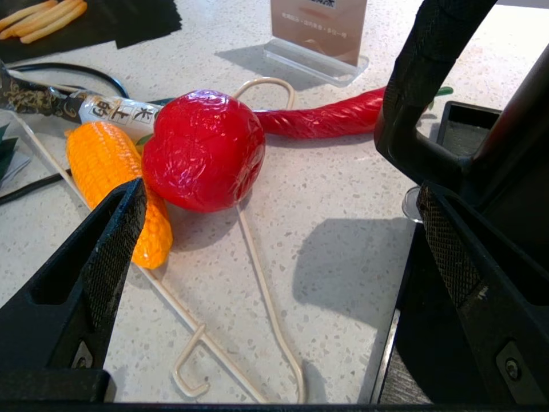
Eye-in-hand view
Q: The spot at pixel (62, 16) — depth? Roughly is fine.
A: ~445 mm
Q: How much distance separates the camera from the spot at pixel (291, 165)? Roughly is fine.
A: ~294 mm
Q: distance the spot at pixel (463, 129) and the spot at pixel (137, 312)
Roughly is fine.
A: ~273 mm
Q: Which one is farther, camera-wise: the spot at pixel (440, 27) or the spot at pixel (463, 129)?
A: the spot at pixel (463, 129)
Q: From where this photo was taken, how far away is the spot at pixel (376, 220)? Roughly is fine.
A: ~262 mm
